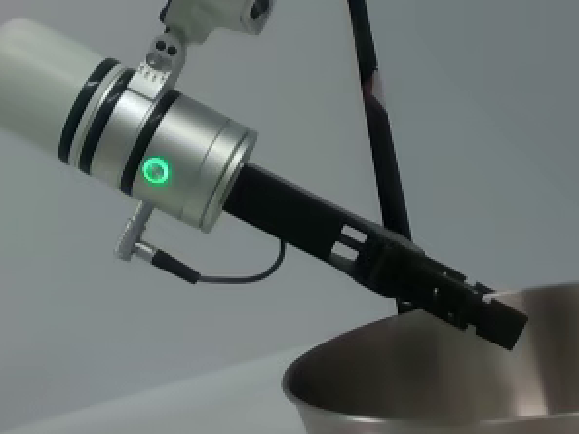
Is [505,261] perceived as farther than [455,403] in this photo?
Yes

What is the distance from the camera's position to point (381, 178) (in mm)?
1057

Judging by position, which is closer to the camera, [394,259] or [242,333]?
[394,259]

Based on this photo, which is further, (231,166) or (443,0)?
(443,0)

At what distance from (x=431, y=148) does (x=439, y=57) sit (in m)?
0.083

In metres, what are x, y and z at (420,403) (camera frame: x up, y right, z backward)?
(-0.089, 0.062, -0.566)

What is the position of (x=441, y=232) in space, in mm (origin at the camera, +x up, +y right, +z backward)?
(-13, 128, -1005)

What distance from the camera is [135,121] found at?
0.523 metres

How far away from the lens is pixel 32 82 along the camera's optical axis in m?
0.529

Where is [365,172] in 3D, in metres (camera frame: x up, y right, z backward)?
(0.040, 0.067, -1.048)

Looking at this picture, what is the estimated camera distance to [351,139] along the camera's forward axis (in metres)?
1.043

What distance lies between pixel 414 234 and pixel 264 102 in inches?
6.98

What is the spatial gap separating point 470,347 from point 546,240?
33.2 centimetres

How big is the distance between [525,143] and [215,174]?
1.351ft

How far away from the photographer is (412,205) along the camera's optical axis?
103.4 centimetres

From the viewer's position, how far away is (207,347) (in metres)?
0.982

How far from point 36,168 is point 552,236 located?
1.299ft

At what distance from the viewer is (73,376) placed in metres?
0.931

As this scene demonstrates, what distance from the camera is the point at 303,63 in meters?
1.021

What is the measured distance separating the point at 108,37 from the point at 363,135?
247 millimetres

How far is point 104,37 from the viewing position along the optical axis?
37.00 inches
